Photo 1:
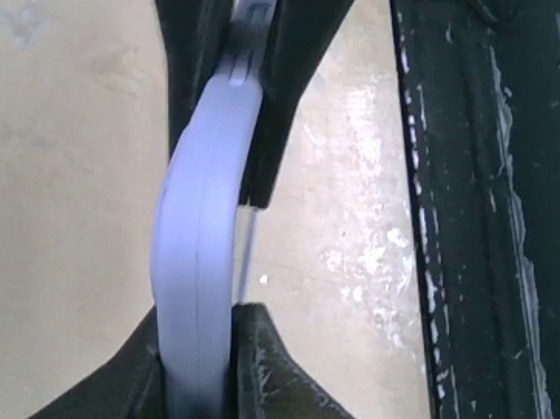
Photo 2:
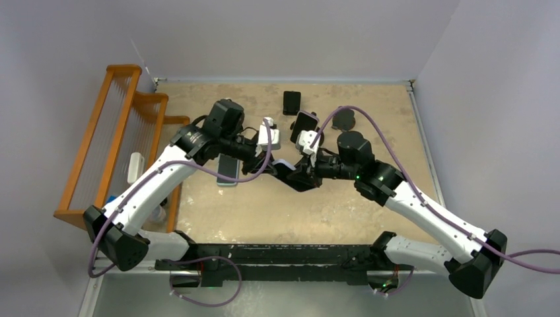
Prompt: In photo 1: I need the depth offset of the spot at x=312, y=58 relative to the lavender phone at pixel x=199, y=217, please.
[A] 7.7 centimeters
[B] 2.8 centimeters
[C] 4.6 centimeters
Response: B

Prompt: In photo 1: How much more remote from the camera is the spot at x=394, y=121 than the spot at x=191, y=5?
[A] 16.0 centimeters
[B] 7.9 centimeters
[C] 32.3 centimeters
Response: C

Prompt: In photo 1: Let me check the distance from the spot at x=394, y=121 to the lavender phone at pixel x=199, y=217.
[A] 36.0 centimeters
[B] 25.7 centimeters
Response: A

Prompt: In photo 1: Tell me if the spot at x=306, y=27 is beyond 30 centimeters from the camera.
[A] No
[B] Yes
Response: A

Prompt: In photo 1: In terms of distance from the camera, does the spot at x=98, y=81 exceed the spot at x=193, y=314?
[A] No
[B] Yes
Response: B

